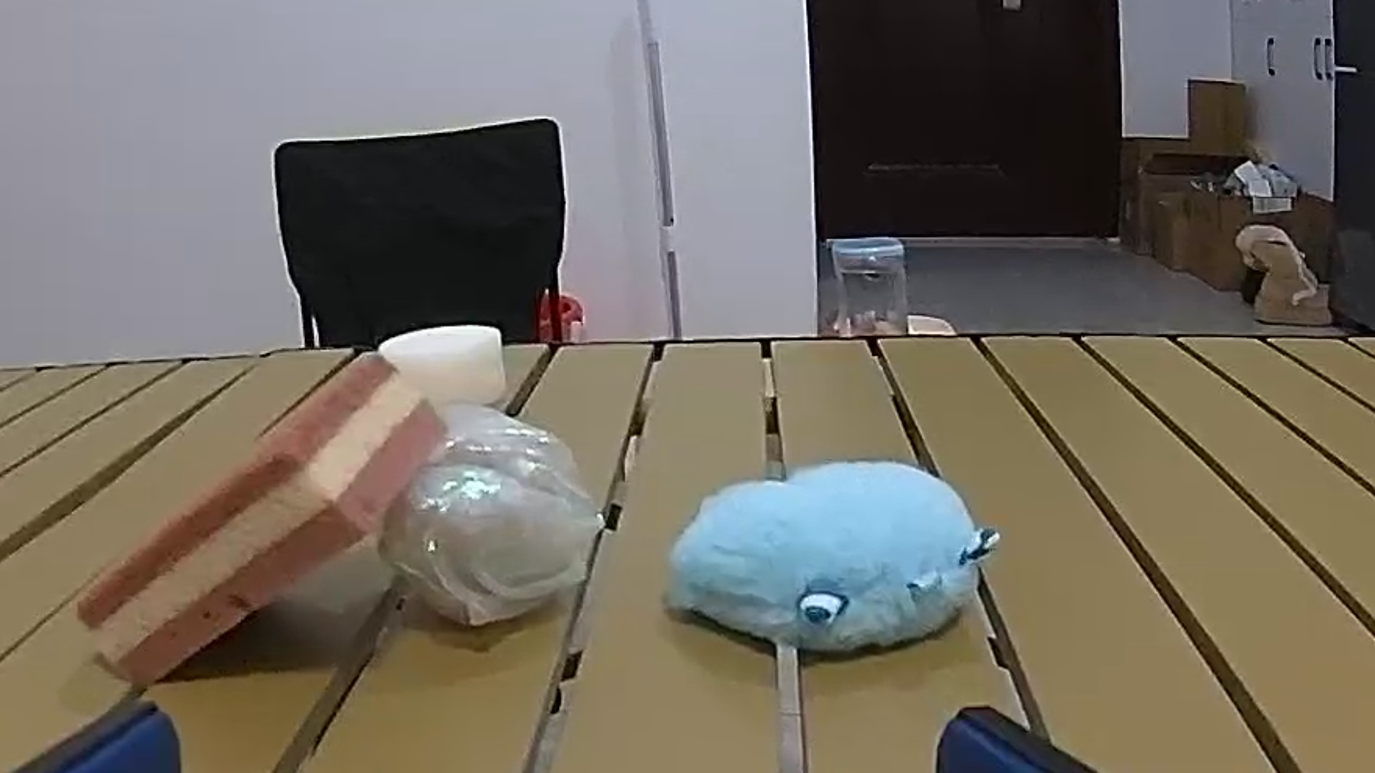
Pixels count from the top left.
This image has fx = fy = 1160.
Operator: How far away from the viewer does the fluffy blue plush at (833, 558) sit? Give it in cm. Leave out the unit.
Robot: 29.7
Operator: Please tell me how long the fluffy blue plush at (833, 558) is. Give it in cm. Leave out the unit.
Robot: 8.7
